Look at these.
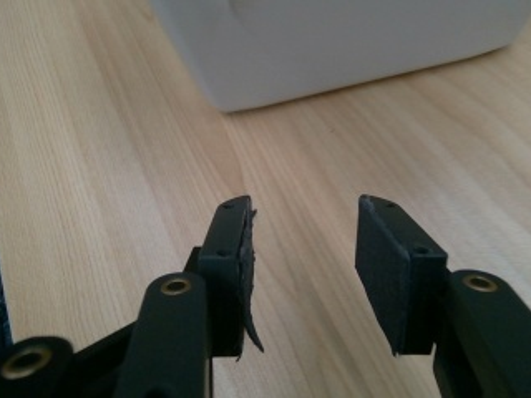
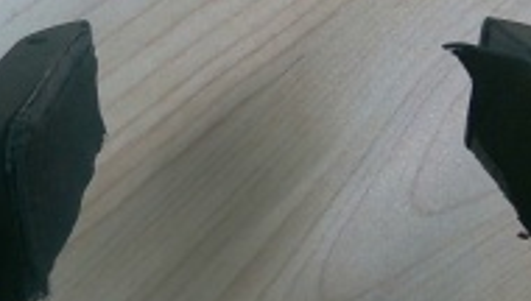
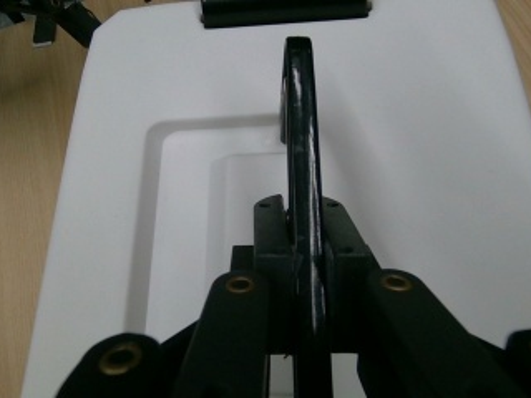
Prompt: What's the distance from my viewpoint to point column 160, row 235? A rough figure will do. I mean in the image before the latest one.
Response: 6 inches.

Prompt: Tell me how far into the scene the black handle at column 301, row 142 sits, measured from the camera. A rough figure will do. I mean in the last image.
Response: 4 inches.

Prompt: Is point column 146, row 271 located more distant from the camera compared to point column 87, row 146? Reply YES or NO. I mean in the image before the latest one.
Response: YES.

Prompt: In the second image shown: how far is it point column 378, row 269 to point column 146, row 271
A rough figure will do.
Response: 2 inches.

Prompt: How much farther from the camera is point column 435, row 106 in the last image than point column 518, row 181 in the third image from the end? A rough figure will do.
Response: 1 inch.

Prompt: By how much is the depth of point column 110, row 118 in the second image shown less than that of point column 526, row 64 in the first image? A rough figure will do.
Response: 1 inch.

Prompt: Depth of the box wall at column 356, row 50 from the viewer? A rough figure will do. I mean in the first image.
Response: 6 inches.

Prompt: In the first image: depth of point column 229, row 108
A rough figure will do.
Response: 7 inches.

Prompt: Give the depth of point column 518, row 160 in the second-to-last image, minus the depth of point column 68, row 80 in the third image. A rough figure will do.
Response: -10 inches.

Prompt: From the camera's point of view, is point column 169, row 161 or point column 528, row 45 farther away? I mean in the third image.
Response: Point column 528, row 45.

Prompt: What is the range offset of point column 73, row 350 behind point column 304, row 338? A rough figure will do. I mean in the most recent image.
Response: 3 inches.

